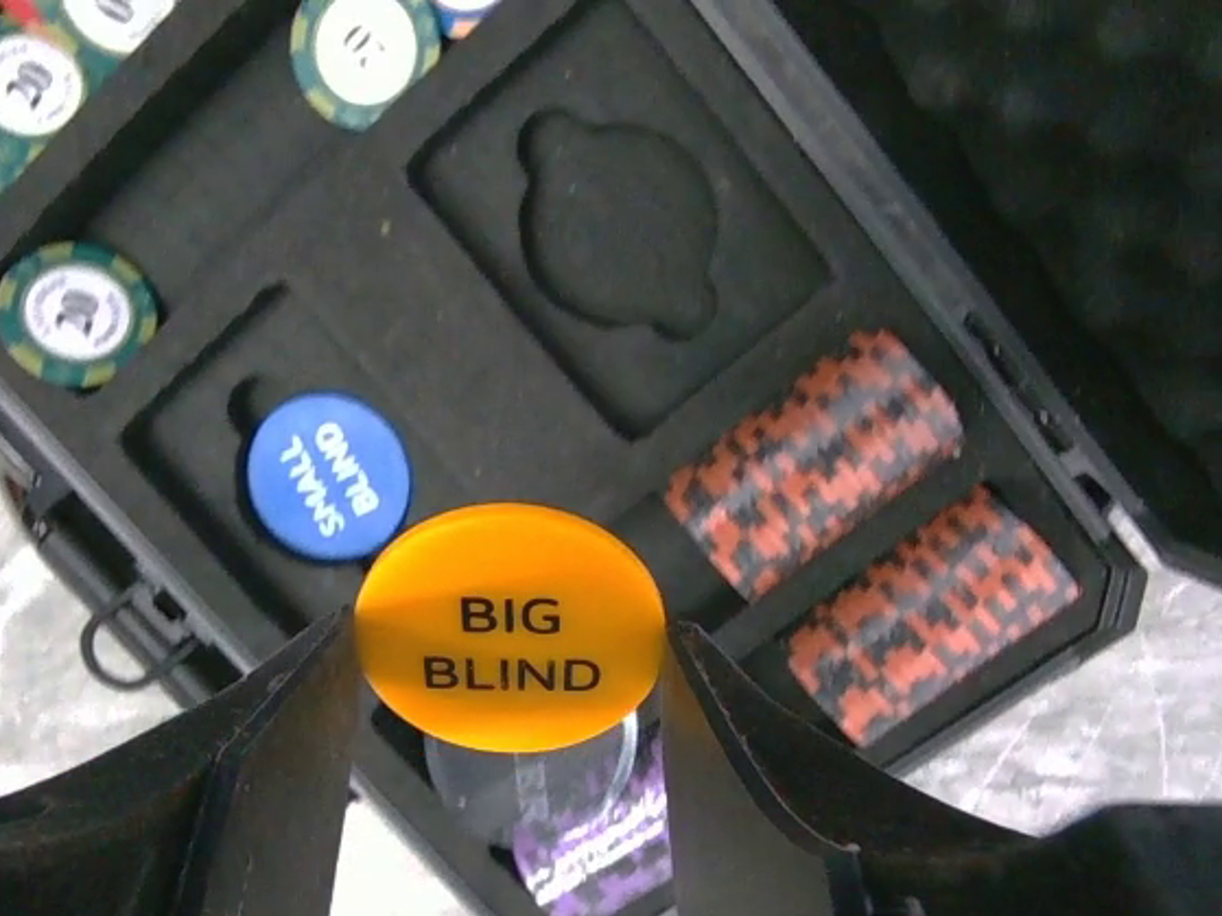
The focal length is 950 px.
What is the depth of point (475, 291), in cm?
23.9
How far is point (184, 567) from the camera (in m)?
0.263
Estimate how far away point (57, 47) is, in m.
0.247
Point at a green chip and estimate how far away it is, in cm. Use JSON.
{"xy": [75, 300], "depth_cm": 25.7}
